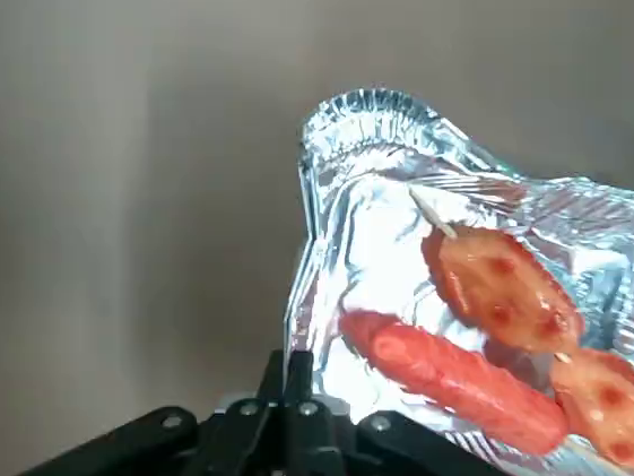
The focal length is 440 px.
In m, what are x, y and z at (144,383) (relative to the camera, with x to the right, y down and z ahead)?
(-0.083, 0.070, 0.210)

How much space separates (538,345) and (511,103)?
0.374ft

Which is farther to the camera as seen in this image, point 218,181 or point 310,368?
point 218,181

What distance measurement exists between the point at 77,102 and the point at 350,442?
0.174 metres

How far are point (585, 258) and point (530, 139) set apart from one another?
6.4 centimetres

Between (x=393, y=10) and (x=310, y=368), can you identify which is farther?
(x=393, y=10)

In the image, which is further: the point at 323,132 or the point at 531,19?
the point at 531,19

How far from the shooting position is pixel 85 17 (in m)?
0.179

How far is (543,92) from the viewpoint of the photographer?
212 mm

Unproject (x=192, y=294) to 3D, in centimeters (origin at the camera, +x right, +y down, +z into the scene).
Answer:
(-5.8, 2.7, 20.6)

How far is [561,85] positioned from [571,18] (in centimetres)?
3.1

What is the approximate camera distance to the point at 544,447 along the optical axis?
0.544 ft

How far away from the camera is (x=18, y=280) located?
0.637 ft

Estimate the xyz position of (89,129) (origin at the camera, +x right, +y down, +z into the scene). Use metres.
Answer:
(-0.098, -0.047, 0.187)

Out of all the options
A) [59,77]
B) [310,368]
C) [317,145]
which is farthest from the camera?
[59,77]

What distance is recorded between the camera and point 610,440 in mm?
167

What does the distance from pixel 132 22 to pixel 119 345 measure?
14.4 cm

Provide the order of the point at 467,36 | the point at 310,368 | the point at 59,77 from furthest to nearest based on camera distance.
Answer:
1. the point at 467,36
2. the point at 59,77
3. the point at 310,368

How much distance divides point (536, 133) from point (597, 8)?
0.065 metres

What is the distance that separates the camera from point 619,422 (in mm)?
167

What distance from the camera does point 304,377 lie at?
130 mm

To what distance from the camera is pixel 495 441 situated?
0.166 m

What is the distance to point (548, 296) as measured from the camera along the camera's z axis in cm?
17.4
